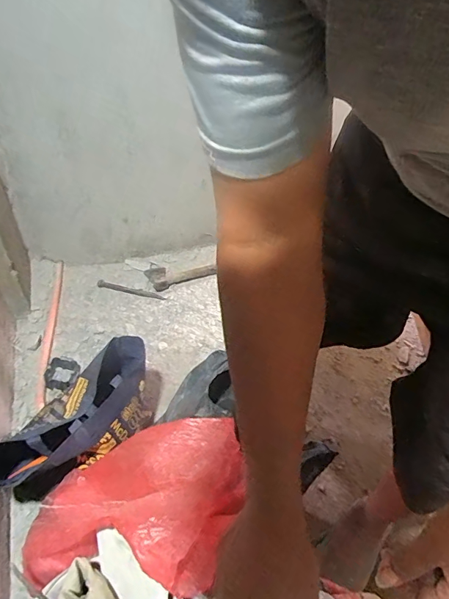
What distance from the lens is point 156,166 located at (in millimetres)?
1190

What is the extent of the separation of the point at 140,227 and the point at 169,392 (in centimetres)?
53.1

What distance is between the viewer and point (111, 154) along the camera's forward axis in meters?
1.085

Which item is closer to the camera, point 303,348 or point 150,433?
point 303,348

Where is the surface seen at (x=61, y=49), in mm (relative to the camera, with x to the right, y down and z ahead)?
(-342, -526, 881)

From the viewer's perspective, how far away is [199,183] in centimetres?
129.8

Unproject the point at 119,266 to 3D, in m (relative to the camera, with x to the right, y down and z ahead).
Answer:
(-0.350, -0.109, 1.391)

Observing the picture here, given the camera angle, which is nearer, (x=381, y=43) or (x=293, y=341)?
(x=381, y=43)

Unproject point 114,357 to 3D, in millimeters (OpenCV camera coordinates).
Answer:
(-220, 115, 832)

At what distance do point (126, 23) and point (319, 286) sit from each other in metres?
0.849

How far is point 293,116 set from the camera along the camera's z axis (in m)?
0.257

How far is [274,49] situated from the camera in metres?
0.229

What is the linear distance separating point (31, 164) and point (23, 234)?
0.700ft

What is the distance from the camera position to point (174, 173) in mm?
1236

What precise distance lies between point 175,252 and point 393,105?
1254 mm

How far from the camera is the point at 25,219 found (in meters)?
1.190

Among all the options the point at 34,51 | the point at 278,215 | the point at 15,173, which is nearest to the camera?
the point at 278,215

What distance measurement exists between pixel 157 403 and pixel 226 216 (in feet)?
2.665

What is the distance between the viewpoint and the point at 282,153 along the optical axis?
27.0 cm

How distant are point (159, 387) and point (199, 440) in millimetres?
457

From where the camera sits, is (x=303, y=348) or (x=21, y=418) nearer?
(x=303, y=348)

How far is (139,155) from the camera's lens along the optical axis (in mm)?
1140

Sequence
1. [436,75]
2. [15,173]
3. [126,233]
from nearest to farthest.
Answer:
[436,75], [15,173], [126,233]
